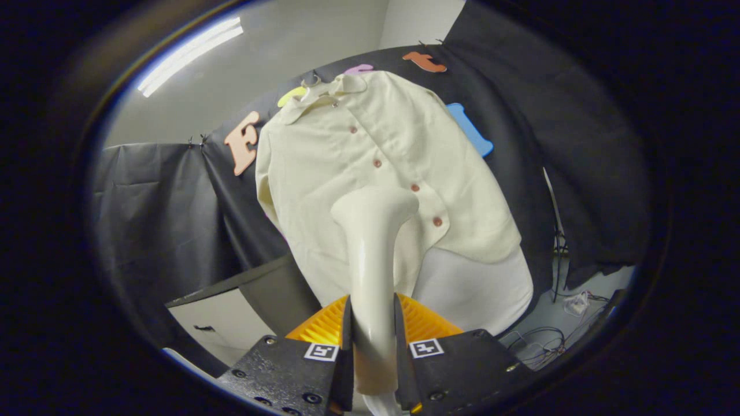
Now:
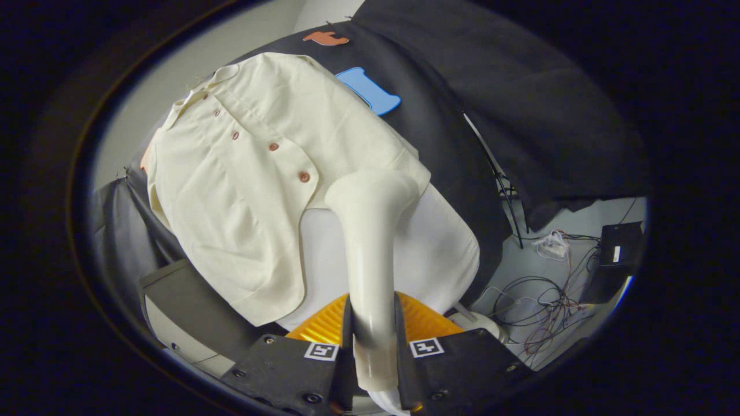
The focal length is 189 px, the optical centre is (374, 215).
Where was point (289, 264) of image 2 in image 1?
[406, 285]
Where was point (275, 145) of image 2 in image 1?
[416, 187]
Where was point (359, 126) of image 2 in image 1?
[484, 188]
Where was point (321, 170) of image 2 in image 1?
[451, 219]
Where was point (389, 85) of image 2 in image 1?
[483, 127]
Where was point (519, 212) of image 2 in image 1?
[564, 270]
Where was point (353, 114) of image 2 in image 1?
[481, 175]
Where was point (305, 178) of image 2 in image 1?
[438, 223]
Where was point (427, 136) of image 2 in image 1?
[511, 186]
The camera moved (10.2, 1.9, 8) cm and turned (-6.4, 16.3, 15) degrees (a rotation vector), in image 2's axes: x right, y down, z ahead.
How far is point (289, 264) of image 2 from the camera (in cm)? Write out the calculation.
Same point in image 1: (406, 285)
Lens distortion: too large to triangulate
Estimated depth: about 22.5 cm
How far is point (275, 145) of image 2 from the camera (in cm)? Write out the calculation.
Same point in image 1: (416, 187)
Lens distortion: too large to triangulate
Estimated depth: about 22.7 cm
